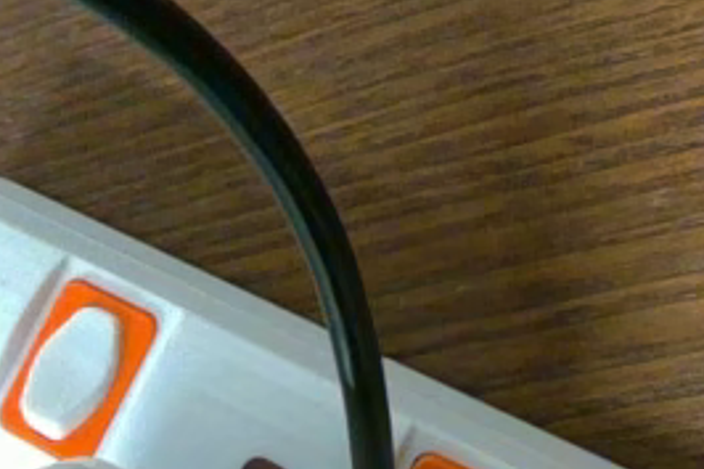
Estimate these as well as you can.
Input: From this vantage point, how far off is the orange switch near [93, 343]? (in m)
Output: 0.112m
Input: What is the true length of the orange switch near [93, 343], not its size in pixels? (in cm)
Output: 2.1cm
